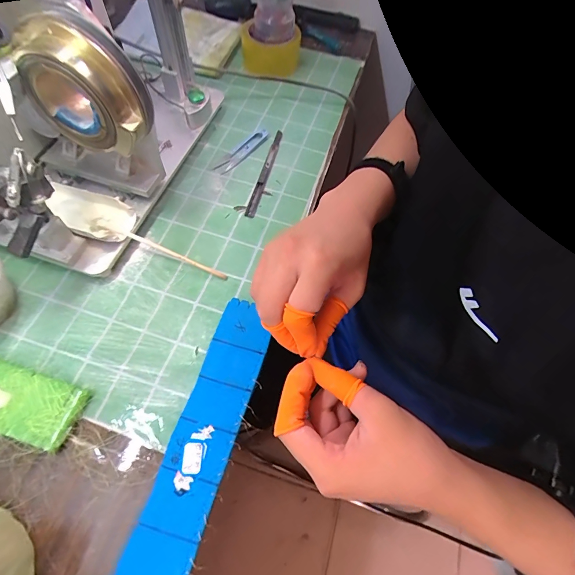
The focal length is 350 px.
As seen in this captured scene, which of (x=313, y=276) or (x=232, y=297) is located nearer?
(x=313, y=276)

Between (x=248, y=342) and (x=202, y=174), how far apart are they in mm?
255

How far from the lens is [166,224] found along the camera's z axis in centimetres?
43.8

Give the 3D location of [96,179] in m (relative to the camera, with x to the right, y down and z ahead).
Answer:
(-0.228, -0.129, 0.421)

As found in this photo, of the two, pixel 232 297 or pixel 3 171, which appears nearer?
pixel 3 171

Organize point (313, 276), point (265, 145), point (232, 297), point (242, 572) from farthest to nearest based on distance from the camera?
point (242, 572), point (265, 145), point (232, 297), point (313, 276)

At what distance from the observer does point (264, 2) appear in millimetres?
540

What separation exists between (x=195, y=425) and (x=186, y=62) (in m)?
0.490

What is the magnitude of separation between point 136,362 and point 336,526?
753mm

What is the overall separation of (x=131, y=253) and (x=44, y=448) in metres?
0.212

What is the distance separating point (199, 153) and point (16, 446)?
0.394 meters

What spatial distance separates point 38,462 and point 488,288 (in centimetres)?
40.0

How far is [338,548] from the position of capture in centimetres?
82.8

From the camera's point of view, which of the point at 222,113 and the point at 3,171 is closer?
the point at 3,171

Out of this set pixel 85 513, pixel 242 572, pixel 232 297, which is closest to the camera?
pixel 85 513

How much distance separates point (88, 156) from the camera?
1.383 ft

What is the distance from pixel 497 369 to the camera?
10.44 inches

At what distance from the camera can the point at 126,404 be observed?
33.8 centimetres

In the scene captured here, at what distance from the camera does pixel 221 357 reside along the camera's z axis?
0.353 m

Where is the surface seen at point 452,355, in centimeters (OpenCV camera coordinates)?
(14.1, 5.8, 30.0)

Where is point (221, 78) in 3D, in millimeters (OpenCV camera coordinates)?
(-108, -343, 578)

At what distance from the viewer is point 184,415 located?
32.5cm

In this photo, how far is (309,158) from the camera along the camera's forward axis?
0.521m
